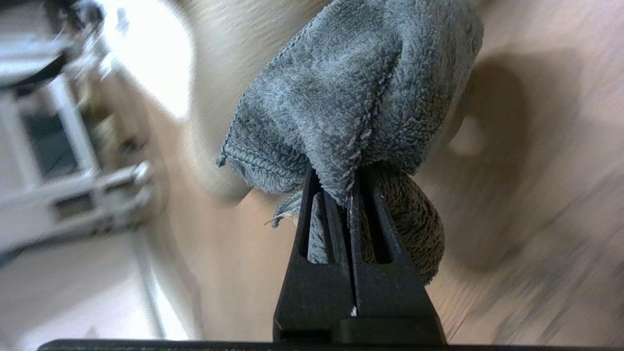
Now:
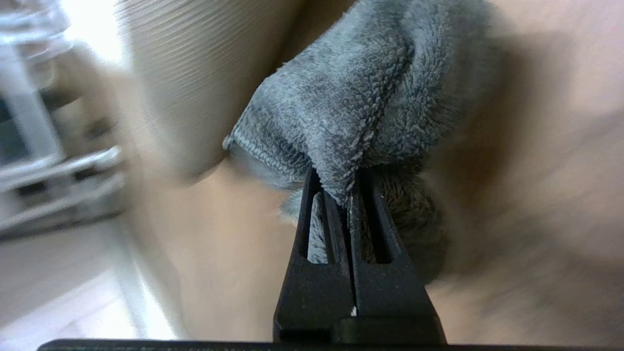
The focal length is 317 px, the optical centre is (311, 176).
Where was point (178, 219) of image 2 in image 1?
[208, 233]
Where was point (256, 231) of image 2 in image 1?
[287, 249]
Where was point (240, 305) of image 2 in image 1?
[267, 317]
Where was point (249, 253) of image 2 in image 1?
[279, 269]
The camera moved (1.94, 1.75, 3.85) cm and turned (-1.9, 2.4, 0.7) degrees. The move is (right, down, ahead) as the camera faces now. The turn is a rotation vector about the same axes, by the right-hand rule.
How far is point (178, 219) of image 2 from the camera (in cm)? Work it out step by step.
Same point in image 1: (208, 233)
Lens distortion: small
Without the rotation = (208, 233) rotated by (1.9, -2.4, -0.7) degrees = (194, 224)
Shift in x = 194 - 178 = 16 px
Pixels from centre = 194 - 311 = -117 px
Depth = (focal length × move right - pixels from centre × move ahead) / shift = (317 × 1.94 - (-117) × 3.85) / 16 = (614.98 - (-450.45)) / 16 = 1065.43 / 16 = 66.6 cm
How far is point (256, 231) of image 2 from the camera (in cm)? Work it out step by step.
Same point in image 1: (287, 249)
Lens distortion: small
Without the rotation = (287, 249) rotated by (1.9, -2.4, -0.7) degrees = (275, 239)
Shift in x = 275 - 256 = 19 px
Pixels from centre = 275 - 311 = -36 px
Depth = (focal length × move right - pixels from centre × move ahead) / shift = (317 × 1.94 - (-36) × 3.85) / 19 = (614.98 - (-138.6)) / 19 = 753.58 / 19 = 39.7 cm
